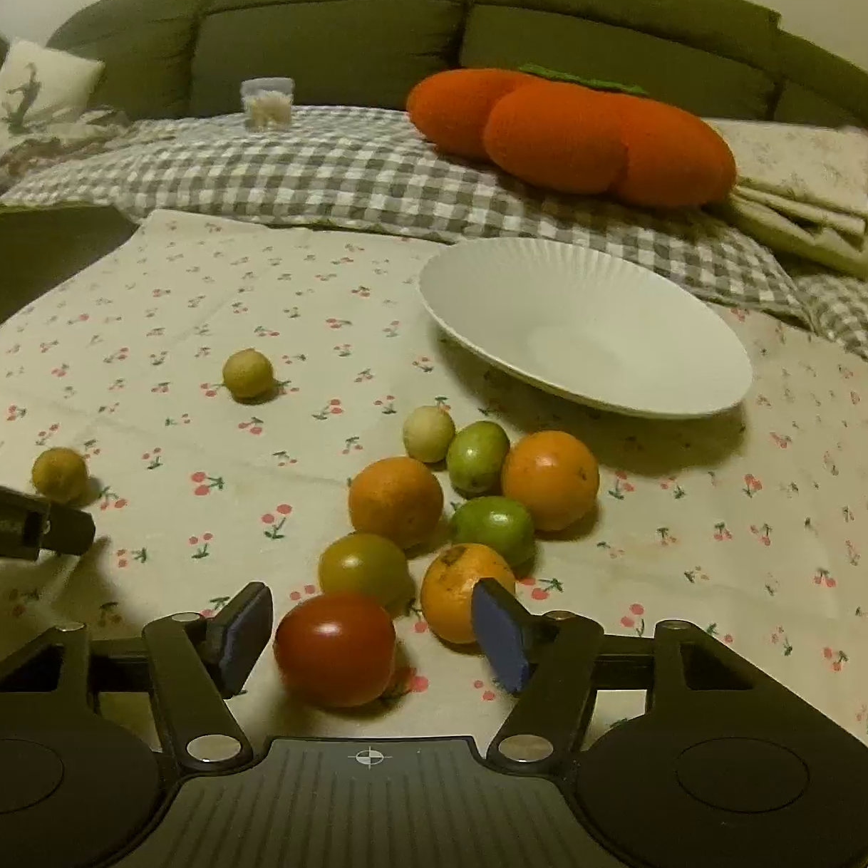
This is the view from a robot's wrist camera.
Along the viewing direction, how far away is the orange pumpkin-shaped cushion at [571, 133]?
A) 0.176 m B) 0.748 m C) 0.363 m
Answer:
C) 0.363 m
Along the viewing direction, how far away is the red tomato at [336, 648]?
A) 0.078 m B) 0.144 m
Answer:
B) 0.144 m
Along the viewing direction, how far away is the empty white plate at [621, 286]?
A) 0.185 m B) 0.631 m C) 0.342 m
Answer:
C) 0.342 m
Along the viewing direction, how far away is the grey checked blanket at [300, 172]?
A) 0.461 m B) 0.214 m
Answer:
A) 0.461 m
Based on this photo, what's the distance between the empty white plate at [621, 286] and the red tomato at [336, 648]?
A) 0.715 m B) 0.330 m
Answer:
B) 0.330 m
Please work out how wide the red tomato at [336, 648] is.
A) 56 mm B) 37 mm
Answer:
B) 37 mm
